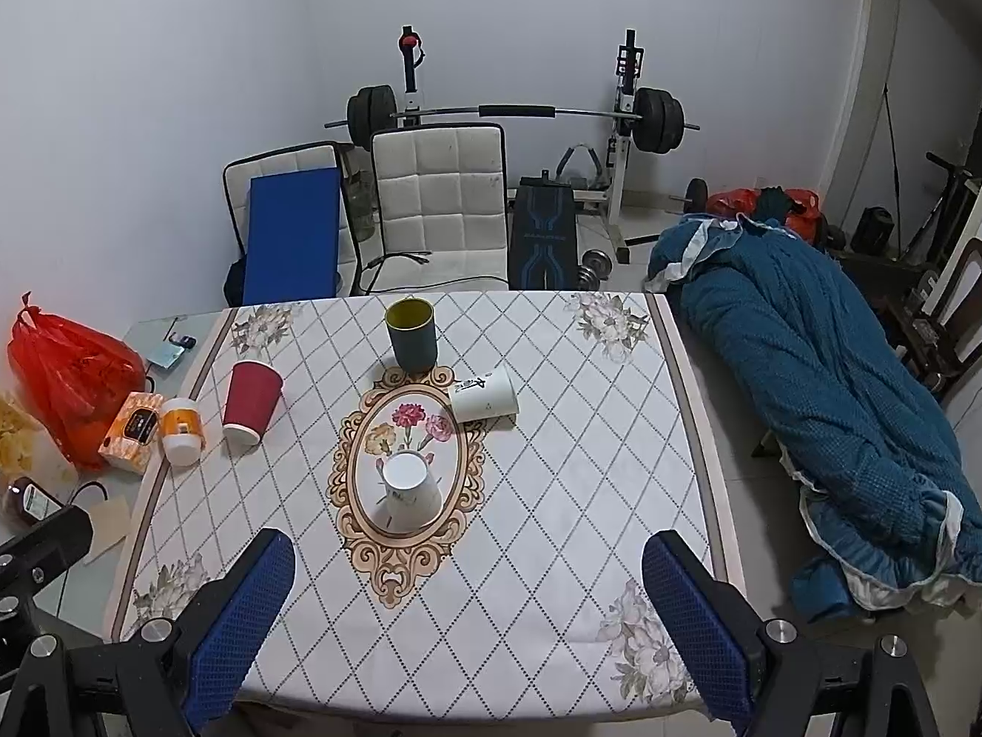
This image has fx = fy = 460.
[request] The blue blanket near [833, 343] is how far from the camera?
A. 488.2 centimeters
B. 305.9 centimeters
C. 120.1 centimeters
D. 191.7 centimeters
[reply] C.
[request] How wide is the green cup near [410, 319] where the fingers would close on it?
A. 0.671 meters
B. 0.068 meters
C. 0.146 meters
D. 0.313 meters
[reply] B.
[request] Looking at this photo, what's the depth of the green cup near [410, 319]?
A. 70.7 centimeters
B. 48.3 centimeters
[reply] A.
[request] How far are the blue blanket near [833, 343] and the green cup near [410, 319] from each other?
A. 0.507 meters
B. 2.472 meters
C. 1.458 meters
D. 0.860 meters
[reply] C.
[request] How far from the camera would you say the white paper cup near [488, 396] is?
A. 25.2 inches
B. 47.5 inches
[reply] A.
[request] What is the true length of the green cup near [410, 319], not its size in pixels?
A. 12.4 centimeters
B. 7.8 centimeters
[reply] A.
